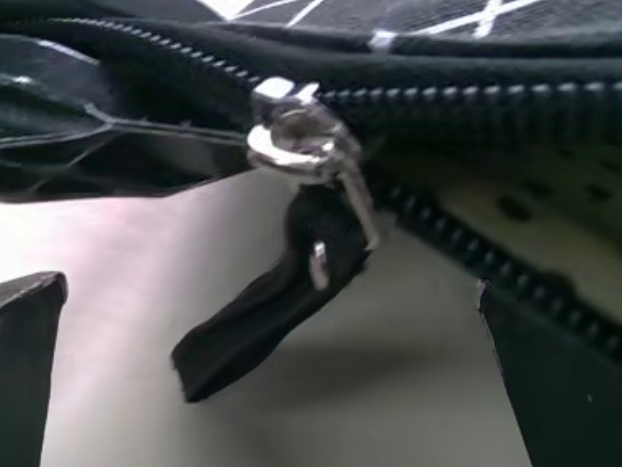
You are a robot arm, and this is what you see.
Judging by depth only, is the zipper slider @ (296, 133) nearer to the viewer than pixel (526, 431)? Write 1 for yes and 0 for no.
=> 1
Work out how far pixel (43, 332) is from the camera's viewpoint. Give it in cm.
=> Its depth is about 8 centimeters.
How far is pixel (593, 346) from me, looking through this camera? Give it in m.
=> 0.08 meters.
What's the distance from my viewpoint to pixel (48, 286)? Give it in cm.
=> I'd estimate 8 centimeters.
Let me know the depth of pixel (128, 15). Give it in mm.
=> Pixel (128, 15) sits about 77 millimeters away.
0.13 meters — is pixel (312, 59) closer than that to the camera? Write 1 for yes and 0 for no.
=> 1
